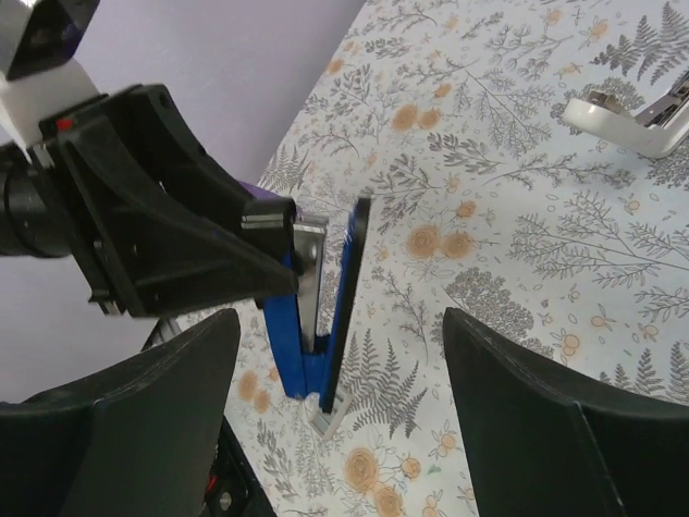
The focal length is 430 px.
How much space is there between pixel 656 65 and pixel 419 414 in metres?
0.364

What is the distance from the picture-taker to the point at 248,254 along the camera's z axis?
21.0 cm

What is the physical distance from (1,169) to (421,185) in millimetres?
380

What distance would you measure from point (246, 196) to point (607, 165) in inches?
11.98

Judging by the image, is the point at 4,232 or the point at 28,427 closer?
the point at 28,427

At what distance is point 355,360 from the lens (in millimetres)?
462

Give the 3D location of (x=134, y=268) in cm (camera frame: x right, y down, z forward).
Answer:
(-10.2, 0.5, 20.7)

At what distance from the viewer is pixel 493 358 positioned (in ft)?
0.326

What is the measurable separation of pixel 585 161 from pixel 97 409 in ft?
1.342

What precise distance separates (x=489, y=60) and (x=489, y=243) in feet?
0.742

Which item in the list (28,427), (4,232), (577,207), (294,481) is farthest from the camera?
(294,481)

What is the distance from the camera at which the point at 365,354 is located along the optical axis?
0.456 m

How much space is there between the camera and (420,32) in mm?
584

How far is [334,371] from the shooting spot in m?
0.260

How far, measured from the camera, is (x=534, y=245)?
1.229 feet

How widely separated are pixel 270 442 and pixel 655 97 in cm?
51.4

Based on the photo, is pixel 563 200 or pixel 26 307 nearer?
pixel 563 200

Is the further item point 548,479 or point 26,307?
point 26,307

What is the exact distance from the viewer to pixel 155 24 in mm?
594

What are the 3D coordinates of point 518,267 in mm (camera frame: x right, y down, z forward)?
(155, 8, 378)

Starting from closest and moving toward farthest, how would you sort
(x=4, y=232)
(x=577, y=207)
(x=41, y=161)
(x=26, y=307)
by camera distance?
(x=41, y=161) → (x=4, y=232) → (x=577, y=207) → (x=26, y=307)

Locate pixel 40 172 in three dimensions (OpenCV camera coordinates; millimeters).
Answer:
(-129, -36, 180)

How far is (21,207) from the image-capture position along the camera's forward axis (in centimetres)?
20.5
